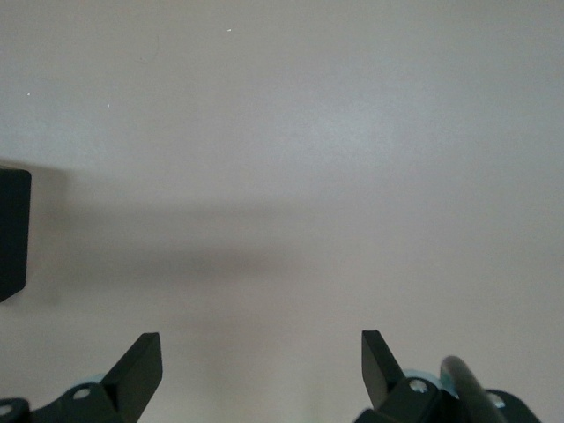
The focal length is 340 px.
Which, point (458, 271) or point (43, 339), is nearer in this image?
point (458, 271)

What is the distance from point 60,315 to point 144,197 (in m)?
0.288

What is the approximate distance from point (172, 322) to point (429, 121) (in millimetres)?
584

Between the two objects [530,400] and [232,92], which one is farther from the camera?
[530,400]

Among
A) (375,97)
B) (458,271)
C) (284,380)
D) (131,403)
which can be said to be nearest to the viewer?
(131,403)

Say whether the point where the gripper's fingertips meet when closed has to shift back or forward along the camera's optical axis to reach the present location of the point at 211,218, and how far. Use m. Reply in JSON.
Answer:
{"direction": "forward", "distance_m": 0.444}

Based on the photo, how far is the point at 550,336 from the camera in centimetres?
61.9

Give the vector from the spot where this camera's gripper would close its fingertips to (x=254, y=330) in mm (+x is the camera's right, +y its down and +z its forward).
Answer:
(-45, 159, 472)

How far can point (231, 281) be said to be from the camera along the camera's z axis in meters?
0.624

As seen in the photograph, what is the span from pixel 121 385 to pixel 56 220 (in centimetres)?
62.0

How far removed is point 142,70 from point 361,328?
598 millimetres

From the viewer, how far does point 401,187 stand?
588 millimetres

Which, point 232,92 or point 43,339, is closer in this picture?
point 232,92

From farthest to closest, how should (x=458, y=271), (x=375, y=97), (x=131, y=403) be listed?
(x=458, y=271) → (x=375, y=97) → (x=131, y=403)

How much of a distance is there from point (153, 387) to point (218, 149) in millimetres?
487

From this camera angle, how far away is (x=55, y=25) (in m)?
0.567

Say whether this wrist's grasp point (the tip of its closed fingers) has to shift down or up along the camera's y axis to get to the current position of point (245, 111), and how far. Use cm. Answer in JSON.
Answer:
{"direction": "up", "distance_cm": 23.2}

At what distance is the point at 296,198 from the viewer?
59.7 centimetres

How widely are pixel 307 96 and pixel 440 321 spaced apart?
0.467 metres

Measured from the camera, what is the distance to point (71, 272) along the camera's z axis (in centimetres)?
63.1

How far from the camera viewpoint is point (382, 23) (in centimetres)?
55.1

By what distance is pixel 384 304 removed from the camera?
0.620 m

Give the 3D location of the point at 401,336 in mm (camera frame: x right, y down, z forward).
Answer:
(217, 228, 628)

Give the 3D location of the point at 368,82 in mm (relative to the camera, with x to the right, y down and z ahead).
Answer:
(140, -217, 565)

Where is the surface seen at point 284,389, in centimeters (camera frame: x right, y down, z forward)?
(0.0, 34.1, 65.3)

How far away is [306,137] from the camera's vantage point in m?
0.581

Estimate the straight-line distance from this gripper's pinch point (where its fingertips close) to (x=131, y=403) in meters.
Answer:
0.062
